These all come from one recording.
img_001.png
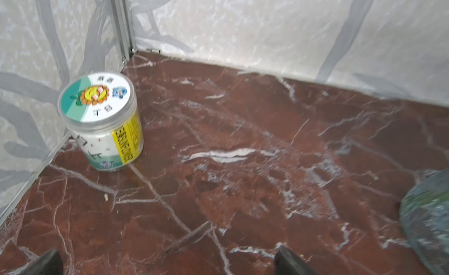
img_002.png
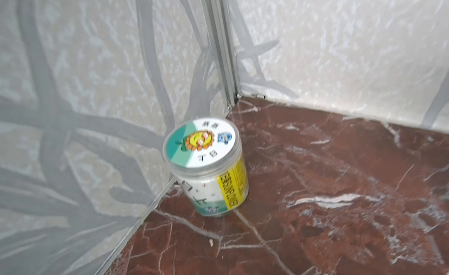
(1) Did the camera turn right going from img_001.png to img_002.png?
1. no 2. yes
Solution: 1
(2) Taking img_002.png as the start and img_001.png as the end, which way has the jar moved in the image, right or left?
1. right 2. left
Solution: 2
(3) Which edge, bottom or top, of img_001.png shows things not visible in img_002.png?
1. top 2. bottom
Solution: 2
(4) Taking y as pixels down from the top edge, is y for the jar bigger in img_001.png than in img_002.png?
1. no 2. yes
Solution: 1
